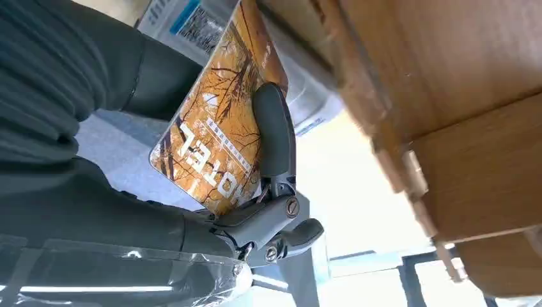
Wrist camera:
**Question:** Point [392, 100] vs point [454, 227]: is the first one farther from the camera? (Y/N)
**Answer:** Y

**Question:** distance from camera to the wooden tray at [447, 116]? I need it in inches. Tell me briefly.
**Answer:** Close to 5.0 in.

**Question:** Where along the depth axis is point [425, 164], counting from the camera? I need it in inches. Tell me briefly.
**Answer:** 4.9 in.

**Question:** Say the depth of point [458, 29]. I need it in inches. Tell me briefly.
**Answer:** Looks like 4.2 in.

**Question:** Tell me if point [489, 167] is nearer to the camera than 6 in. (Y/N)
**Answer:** Y

